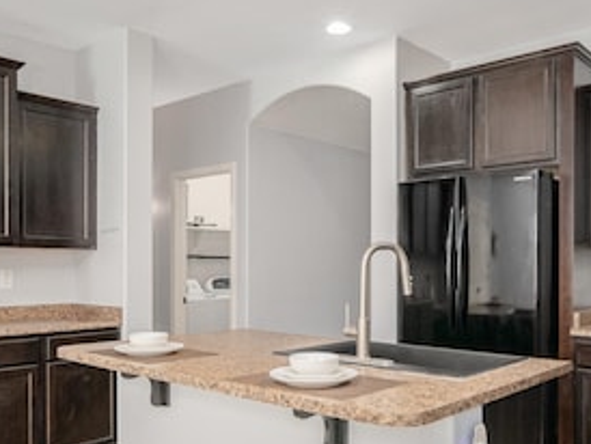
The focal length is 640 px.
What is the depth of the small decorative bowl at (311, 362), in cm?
174.4
